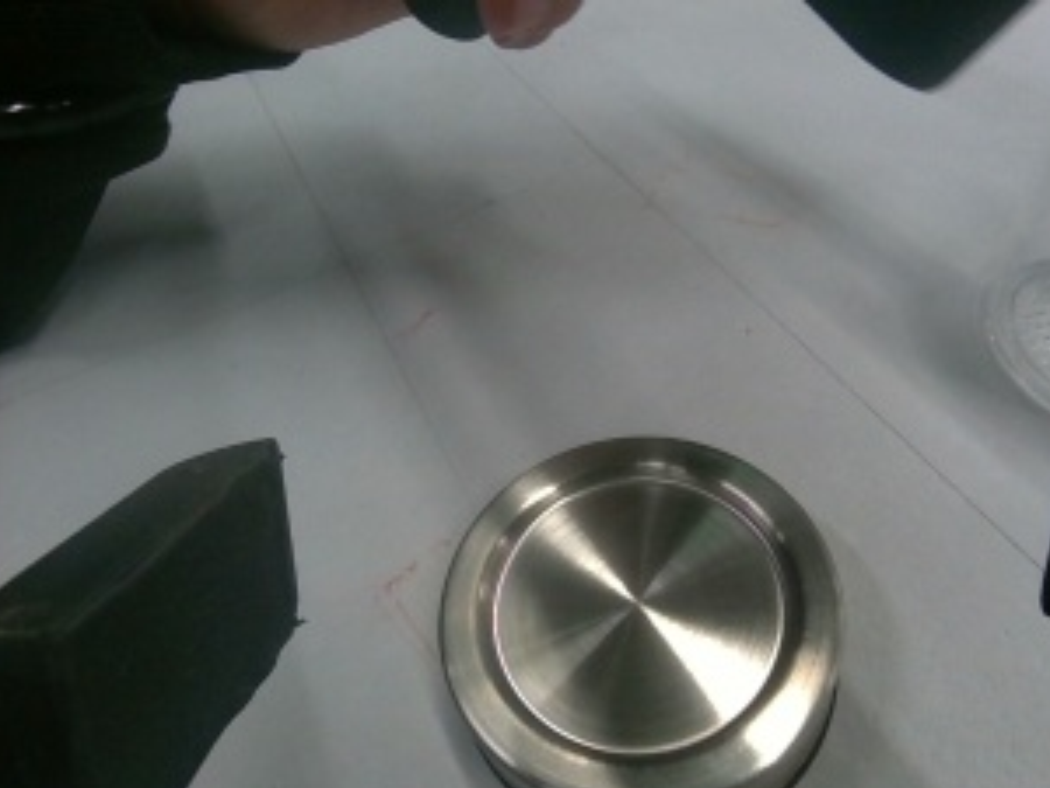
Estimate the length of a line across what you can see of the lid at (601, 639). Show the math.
Actual span ≈ 6.8 cm
Opposite edges: (442, 639), (838, 639)
Span in pixels = 838 - 442 = 396 px
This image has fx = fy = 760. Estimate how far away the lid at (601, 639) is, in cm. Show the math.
Depth = focal length × actual span / span in pixels = 760 × 6.8 / 396 = 13.1 cm
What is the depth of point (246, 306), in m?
0.228
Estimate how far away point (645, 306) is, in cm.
20.9
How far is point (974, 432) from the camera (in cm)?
17.1
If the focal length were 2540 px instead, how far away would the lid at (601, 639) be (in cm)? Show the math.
Depth = focal length × actual span / span in pixels = 2540 × 6.8 / 396 = 43.6 cm
